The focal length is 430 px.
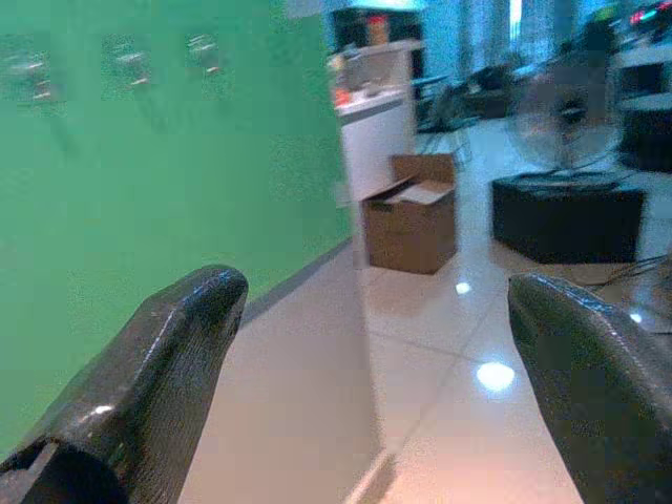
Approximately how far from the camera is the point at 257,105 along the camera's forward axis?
0.541 m

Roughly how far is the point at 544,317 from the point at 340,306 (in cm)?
67.4

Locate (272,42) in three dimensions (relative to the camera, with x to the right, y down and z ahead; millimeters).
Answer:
(-88, -269, 546)

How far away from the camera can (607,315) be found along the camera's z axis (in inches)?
2.84

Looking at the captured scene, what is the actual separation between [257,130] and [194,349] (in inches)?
20.02

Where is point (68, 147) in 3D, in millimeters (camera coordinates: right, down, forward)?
(-241, -93, 375)

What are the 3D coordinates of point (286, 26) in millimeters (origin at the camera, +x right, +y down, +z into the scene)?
(-73, -297, 561)

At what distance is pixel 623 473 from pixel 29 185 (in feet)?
1.410

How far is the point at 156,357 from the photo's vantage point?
66 millimetres

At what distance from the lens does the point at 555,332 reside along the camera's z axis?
0.080 meters

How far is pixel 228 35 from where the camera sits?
0.490m

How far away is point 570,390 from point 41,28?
0.447 m

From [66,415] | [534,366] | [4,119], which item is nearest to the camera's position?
[66,415]

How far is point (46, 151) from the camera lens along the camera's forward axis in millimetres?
363

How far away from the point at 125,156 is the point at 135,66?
8.8 centimetres

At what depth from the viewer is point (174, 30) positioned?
0.438m

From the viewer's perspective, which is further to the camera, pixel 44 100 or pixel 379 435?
pixel 379 435

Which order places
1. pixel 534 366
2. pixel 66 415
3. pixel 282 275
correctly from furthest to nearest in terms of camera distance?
pixel 282 275 → pixel 534 366 → pixel 66 415

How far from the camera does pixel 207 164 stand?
1.609ft

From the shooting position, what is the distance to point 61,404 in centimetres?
5.7

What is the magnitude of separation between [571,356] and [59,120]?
428 millimetres

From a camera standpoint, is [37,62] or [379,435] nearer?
[37,62]

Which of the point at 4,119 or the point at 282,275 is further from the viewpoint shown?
the point at 282,275
